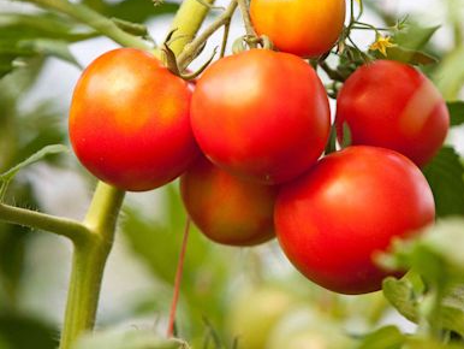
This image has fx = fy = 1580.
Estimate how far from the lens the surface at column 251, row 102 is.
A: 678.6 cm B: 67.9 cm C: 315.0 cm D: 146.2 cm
B
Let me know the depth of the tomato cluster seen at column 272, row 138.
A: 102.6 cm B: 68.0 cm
B
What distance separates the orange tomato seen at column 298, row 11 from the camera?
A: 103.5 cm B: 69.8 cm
B
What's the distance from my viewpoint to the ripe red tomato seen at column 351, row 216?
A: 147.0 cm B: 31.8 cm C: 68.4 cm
C
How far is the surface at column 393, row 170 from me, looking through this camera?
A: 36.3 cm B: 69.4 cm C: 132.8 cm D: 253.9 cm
B
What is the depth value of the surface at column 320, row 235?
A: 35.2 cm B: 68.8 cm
B
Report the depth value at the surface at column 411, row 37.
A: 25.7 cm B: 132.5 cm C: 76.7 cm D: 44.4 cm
C
